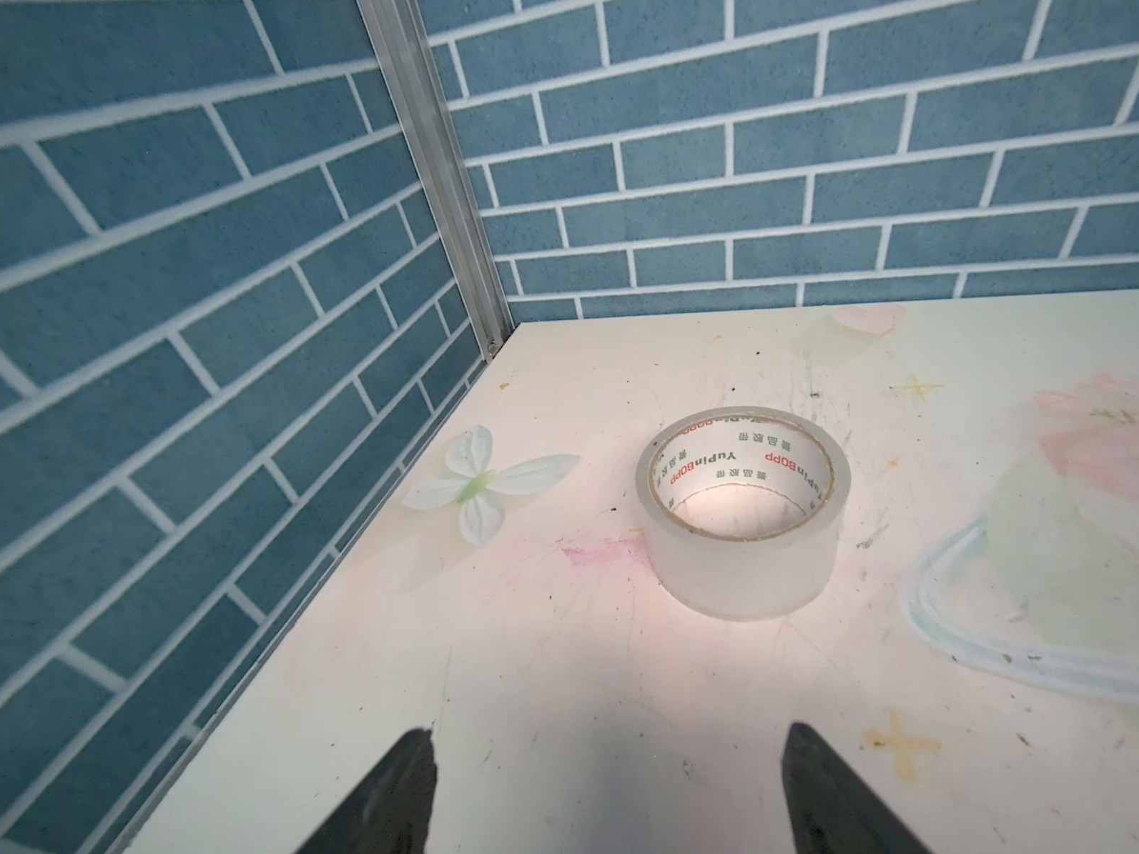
Q1. Measure the width of the tape roll from the image.
[1] 40 mm
[2] 80 mm
A1. [2]

Q2. How much distance separates the camera from the tape roll?
[1] 276 mm
[2] 168 mm
A2. [1]

